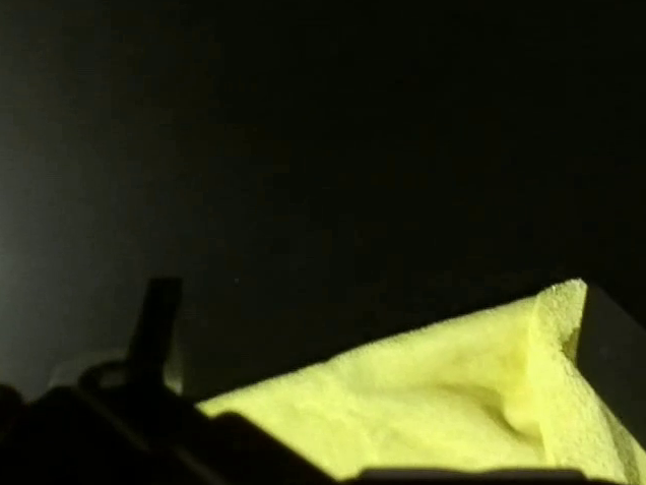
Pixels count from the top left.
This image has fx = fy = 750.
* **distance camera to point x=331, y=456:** 17 inches
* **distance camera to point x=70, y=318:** 16 inches
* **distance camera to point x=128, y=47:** 15 inches
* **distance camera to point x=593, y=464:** 17 inches
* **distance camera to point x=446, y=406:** 17 inches
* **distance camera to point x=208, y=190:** 16 inches
